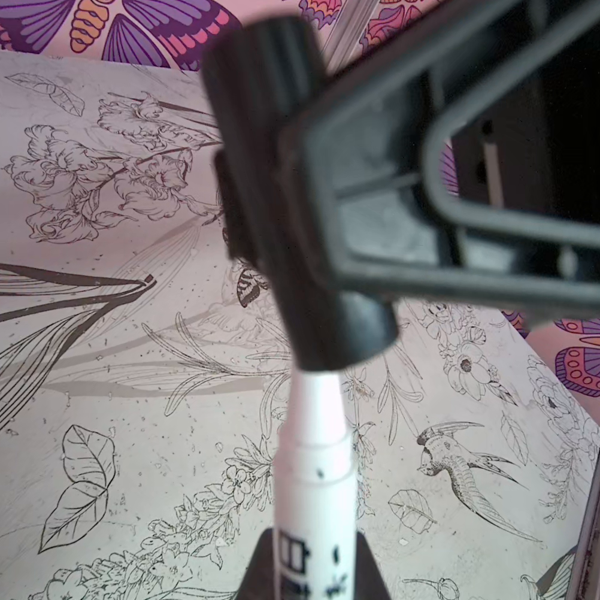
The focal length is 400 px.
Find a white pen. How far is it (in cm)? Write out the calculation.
Location: (315, 461)
Edges: (274, 529), (355, 529)
Size in the image = 355 - 274 = 81 px
True size ~ 1.3 cm
Depth = focal length * true size / size in the image = 400 * 1.3 / 81 = 6.4 cm
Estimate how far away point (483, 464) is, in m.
0.417
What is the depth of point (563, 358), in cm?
62.6
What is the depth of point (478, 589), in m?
0.334
